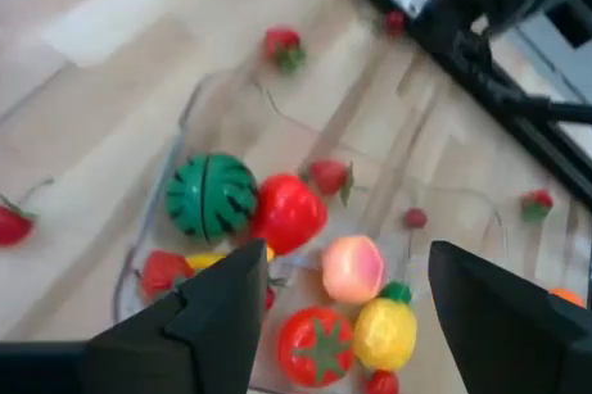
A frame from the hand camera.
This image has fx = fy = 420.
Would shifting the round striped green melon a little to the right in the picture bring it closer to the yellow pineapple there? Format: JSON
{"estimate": "yes"}
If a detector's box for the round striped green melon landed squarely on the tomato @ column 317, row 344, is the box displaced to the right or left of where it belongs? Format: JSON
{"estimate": "right"}
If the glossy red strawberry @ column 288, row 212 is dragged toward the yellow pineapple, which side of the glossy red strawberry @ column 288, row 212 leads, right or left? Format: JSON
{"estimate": "right"}
